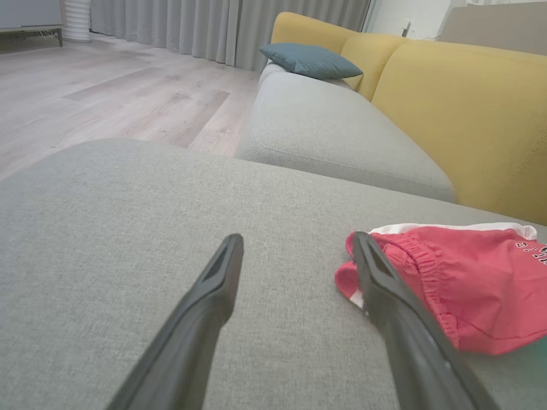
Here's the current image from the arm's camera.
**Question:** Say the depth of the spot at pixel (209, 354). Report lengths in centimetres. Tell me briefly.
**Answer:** The spot at pixel (209, 354) appears at a camera distance of 6.9 centimetres.

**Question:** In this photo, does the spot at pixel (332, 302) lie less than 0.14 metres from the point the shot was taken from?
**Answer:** No.

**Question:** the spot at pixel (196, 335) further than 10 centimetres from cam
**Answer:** No.

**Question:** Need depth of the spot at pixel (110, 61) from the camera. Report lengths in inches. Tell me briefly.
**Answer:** The range from the camera to the spot at pixel (110, 61) is 93.2 inches.

